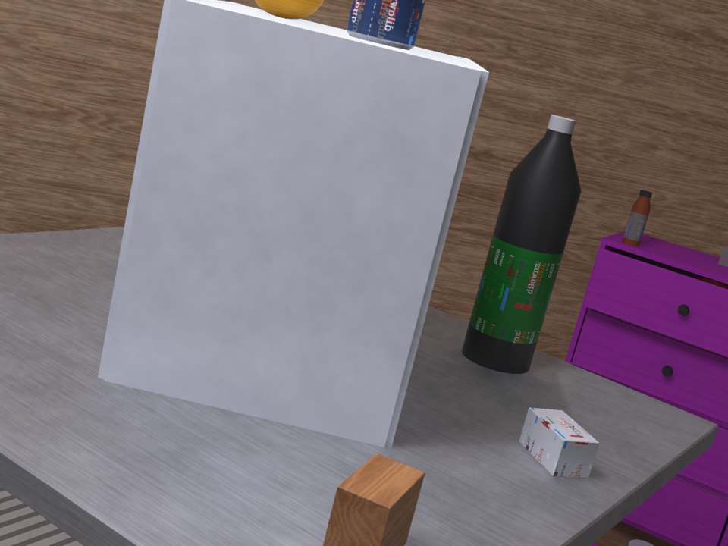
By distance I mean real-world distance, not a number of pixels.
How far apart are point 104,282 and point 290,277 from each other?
1.285 feet

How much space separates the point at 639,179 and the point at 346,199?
3.070 meters

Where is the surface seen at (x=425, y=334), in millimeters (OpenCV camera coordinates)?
(79, 79, 1295)

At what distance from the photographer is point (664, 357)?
2.465 meters

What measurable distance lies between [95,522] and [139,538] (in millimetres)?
39

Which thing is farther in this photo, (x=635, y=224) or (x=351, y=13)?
(x=635, y=224)

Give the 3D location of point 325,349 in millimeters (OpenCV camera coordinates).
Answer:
(-35, 69, 905)

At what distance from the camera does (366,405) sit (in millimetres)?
917

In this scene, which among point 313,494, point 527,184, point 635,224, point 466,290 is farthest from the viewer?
point 466,290

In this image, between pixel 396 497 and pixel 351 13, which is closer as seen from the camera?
pixel 396 497

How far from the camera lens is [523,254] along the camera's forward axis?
118.2cm

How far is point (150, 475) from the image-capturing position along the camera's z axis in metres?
0.774

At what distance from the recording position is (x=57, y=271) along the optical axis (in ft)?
3.923

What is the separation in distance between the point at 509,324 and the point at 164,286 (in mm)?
469

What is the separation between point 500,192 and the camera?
3.616 metres

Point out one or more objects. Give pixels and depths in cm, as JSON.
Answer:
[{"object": "block", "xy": [374, 505], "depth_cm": 68.5}]

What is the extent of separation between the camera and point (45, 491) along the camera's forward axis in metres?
0.732

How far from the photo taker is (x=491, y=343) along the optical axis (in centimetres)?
121.3
